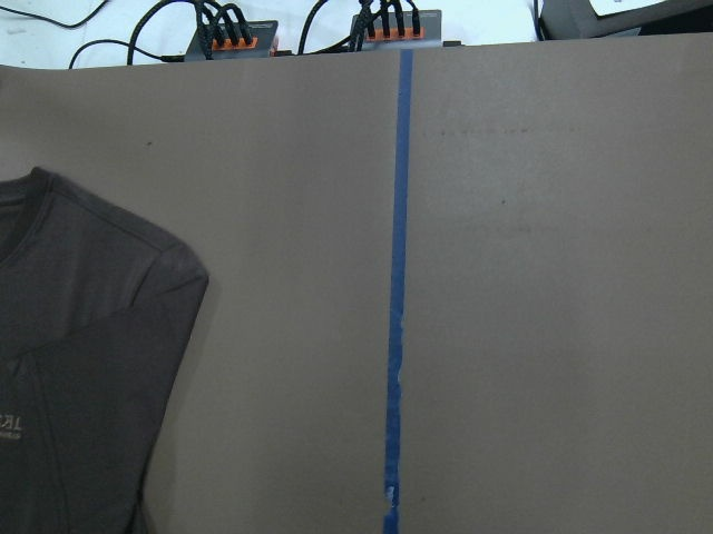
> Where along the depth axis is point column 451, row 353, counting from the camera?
Roughly 35.9 centimeters.
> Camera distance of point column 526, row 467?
Roughly 33.4 centimeters.
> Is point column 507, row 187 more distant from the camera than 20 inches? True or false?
False.
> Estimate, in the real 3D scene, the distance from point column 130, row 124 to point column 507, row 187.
Roughly 32.2 centimeters.
